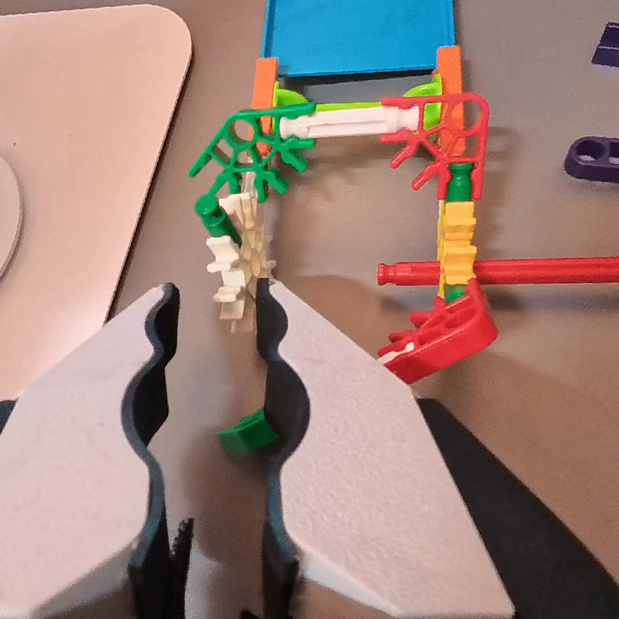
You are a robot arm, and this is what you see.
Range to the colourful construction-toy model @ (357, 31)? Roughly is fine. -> 20 centimetres.
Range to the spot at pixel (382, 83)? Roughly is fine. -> 19 centimetres.
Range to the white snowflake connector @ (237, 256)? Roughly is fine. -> 14 centimetres.
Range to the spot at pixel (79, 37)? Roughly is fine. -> 23 centimetres.
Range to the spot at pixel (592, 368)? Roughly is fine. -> 15 centimetres.
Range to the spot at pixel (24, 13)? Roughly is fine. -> 24 centimetres.
